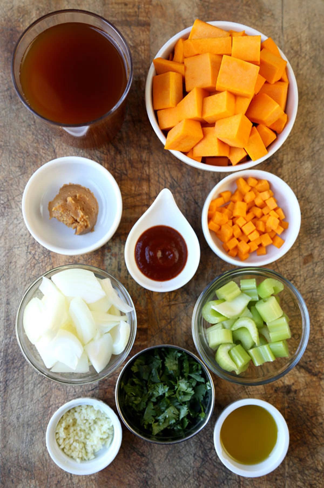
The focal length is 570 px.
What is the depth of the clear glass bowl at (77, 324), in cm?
50.4
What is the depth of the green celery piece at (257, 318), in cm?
50.7
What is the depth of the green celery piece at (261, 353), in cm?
49.6
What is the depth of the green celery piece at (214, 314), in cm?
50.9
